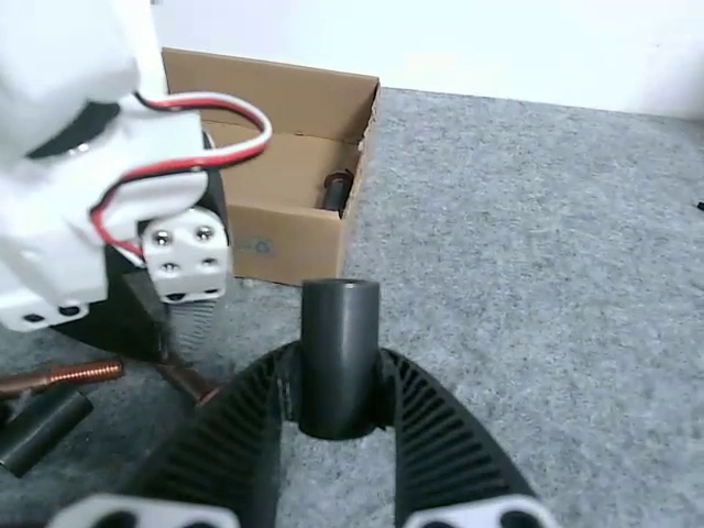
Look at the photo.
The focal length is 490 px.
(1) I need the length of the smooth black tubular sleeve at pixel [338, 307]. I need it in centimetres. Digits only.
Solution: 3.8
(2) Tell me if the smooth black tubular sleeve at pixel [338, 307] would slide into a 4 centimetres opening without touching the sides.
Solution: yes
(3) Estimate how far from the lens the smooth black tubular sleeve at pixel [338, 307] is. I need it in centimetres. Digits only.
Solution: 12.1
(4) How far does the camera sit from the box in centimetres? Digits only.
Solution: 24.0
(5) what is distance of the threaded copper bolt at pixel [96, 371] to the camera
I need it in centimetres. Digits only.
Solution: 21.4
